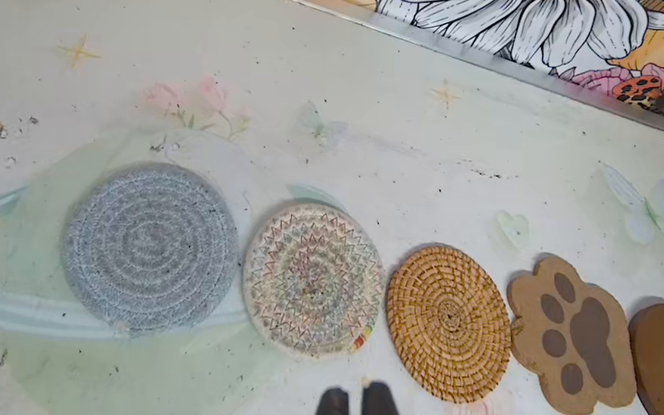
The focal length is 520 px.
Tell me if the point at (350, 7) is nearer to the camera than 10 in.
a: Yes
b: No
b
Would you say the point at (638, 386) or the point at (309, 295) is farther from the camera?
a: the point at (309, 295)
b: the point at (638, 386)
b
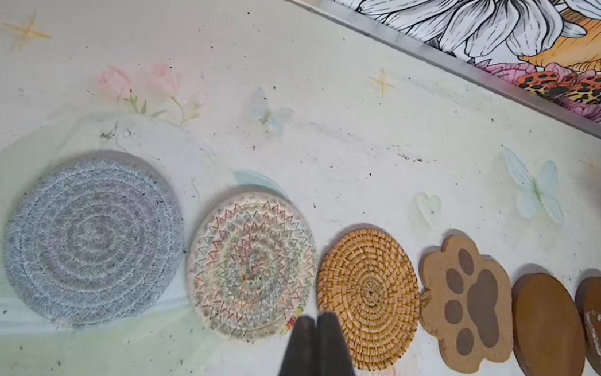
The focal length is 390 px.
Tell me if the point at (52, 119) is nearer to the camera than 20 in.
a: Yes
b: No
a
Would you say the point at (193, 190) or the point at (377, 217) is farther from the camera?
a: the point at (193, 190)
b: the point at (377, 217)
b
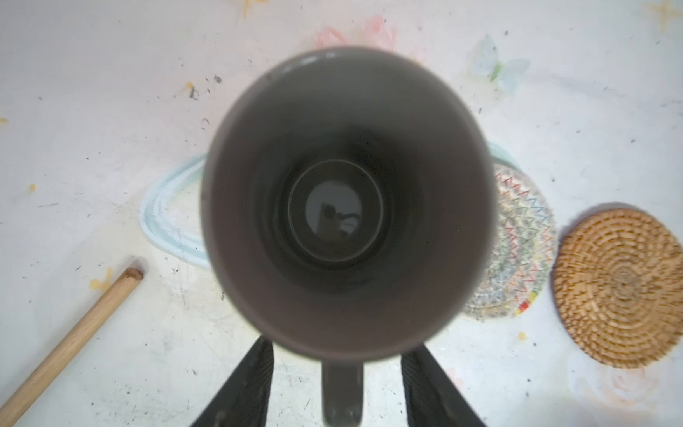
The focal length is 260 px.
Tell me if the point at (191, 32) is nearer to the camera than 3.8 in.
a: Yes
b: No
b
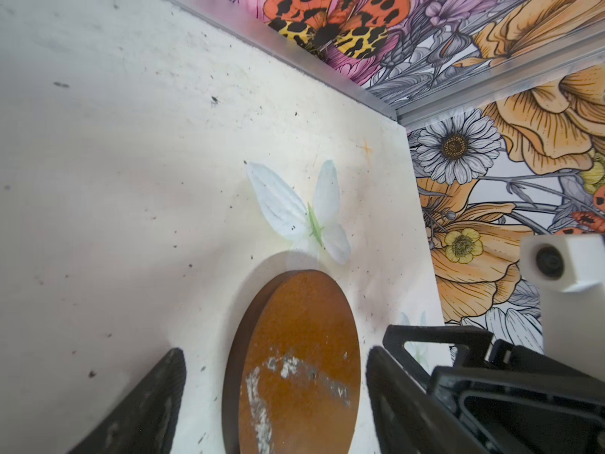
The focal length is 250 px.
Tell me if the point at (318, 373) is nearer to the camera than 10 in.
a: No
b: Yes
b
